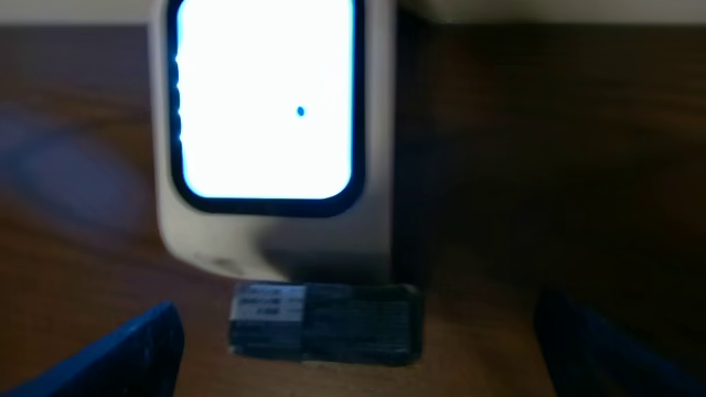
measured depth of the point at <383, 244> (centimetres)	13
camera depth of the point at <682, 335> (centimetres)	15
distance camera to the point at <209, 342> (centimetres)	18
closer: the point at <321, 173> or the point at <634, 301>	point at <321, 173>
the point at <670, 39> depth (from camera) (centimetres)	18
